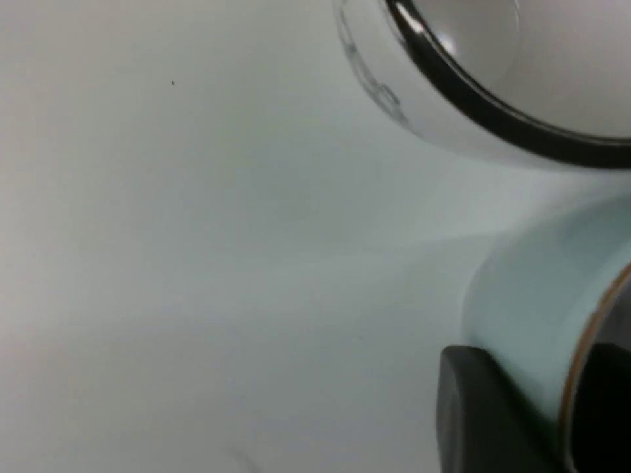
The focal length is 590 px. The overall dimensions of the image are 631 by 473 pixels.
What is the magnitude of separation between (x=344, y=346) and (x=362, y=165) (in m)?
0.050

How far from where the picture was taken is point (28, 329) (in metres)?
0.150

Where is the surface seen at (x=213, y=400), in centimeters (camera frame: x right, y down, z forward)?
(-2.7, 4.4, 15.8)

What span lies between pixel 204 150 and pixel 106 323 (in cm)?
5.2

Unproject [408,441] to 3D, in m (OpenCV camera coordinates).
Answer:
(0.026, 0.058, 0.168)

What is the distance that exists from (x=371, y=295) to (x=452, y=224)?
0.030 m

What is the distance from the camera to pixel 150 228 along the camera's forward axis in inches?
6.03

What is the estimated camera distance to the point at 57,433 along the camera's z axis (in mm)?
152

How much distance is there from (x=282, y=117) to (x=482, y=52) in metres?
0.054

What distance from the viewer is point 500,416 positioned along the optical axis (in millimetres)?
92

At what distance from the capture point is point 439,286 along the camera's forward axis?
0.167 metres

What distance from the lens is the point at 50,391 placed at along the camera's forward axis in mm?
151

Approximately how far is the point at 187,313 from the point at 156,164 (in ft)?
0.130

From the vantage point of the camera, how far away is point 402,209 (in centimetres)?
16.4

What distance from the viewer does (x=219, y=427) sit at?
0.521ft

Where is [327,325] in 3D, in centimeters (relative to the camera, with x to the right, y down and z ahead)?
(0.3, 2.4, 16.2)

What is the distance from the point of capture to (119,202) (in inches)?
5.97

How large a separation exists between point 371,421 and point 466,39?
106mm
